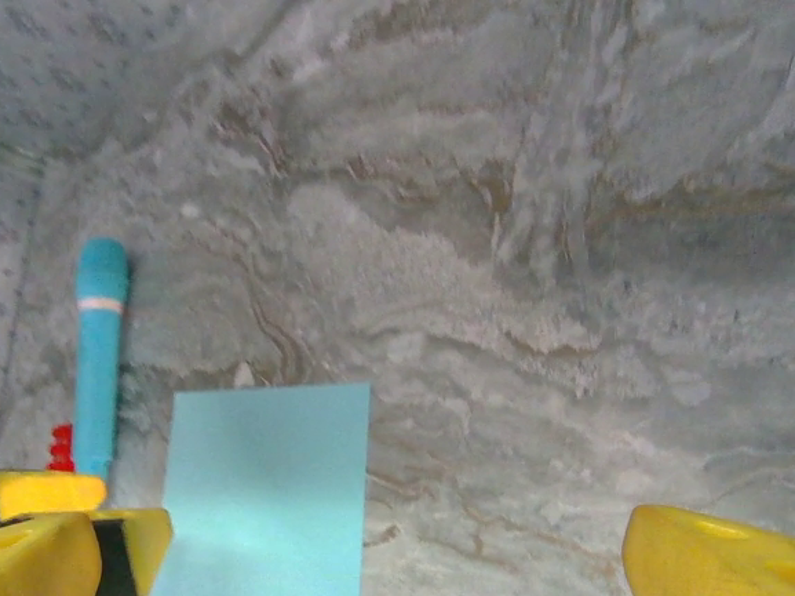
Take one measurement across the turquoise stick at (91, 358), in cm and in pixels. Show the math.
Real size ≈ 3.4 cm
Opposite edges: (76, 357), (118, 360)
Size in pixels = √((118 - 76)² + (360 - 357)²) = 42 px
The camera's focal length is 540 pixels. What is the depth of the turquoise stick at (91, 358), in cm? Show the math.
Depth = focal length × real size / size in pixels = 540 × 3.4 / 42 = 43.7 cm
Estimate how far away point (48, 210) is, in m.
0.74
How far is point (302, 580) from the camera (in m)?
0.29
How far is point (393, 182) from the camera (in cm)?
30.0
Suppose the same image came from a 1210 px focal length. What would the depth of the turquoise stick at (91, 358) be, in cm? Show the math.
Depth = focal length × real size / size in pixels = 1210 × 3.4 / 42 = 98.0 cm
